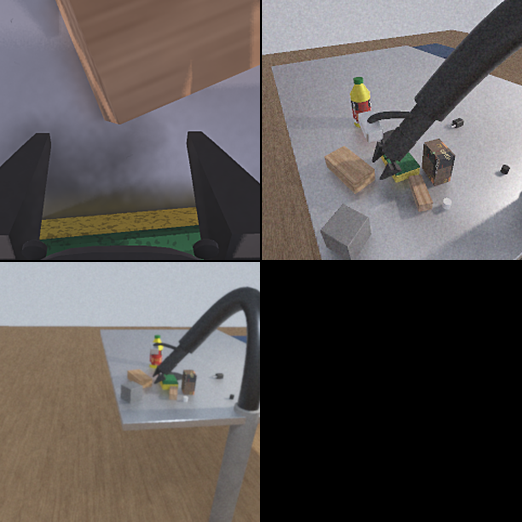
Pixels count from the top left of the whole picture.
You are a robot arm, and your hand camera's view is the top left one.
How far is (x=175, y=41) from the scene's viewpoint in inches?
5.00

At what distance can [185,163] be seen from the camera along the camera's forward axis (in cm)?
16.9

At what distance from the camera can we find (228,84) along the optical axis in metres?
0.171

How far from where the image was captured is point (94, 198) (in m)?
0.161

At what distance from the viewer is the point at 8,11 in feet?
0.488

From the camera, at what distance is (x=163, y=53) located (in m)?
0.126

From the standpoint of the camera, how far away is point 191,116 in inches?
6.61

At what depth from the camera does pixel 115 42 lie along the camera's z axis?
12.3cm
